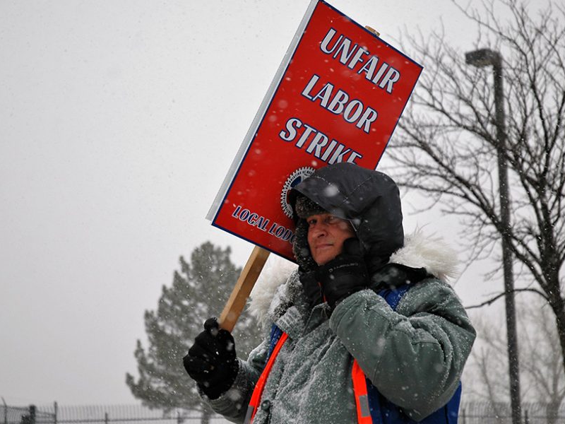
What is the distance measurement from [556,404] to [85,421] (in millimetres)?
10487

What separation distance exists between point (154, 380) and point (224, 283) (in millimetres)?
3891

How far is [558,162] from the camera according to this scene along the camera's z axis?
6292 millimetres

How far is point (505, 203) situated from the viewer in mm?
6339

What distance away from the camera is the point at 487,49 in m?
6.63

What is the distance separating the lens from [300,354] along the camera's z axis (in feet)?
8.50

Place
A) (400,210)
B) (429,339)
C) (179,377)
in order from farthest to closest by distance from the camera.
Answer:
(179,377), (400,210), (429,339)

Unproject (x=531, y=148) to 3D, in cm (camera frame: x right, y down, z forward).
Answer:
(233, -59, 643)

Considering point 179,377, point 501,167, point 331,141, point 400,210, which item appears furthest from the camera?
point 179,377

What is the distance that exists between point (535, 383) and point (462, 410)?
1023 cm

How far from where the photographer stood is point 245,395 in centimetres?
304

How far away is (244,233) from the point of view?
303 centimetres

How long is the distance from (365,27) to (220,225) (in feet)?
3.75

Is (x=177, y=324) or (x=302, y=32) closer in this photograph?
(x=302, y=32)

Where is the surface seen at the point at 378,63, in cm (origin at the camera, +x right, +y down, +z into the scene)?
(45, -69, 321)

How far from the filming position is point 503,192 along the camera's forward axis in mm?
6308

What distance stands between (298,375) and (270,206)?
85 centimetres

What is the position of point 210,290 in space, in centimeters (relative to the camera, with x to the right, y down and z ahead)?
(-235, 256, 2236)

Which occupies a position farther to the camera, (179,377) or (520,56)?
(179,377)

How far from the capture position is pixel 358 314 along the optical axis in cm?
229

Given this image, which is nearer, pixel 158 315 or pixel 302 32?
pixel 302 32

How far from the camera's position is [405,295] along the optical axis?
2.48 meters

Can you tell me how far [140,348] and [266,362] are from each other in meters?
20.6
